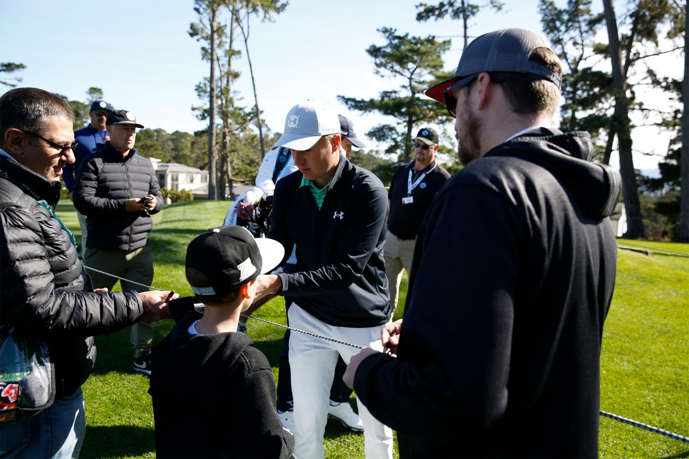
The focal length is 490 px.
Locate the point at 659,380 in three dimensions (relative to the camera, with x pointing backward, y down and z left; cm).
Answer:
(-551, 171, -357)

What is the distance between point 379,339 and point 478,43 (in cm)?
212

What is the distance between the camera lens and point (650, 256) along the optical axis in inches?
524

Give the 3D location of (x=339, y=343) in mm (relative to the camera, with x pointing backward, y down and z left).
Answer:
(-2969, 693, 29)

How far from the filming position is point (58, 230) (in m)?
2.17

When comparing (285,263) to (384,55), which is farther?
(384,55)

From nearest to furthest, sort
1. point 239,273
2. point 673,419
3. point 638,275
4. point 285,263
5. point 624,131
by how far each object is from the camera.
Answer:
point 239,273
point 285,263
point 673,419
point 638,275
point 624,131

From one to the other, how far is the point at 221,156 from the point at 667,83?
109ft

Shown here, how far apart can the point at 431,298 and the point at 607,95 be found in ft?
99.7

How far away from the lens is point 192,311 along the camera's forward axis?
2.41 meters

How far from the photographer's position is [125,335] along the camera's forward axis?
6.06m

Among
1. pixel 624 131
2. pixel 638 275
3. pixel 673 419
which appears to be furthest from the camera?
pixel 624 131

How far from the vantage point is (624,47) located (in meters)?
28.2

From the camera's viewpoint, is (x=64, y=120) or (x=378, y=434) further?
(x=378, y=434)

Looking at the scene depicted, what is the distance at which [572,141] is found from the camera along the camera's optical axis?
1.40m

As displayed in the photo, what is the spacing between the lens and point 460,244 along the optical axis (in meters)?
1.15

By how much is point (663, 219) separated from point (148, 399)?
105 feet

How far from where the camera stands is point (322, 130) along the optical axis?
2926 mm

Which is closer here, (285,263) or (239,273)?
(239,273)

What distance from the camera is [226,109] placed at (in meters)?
38.9

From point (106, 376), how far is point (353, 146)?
3.38m

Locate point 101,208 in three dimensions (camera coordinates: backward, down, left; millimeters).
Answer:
(-4746, -203, 2367)

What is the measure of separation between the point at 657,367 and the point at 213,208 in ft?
59.7
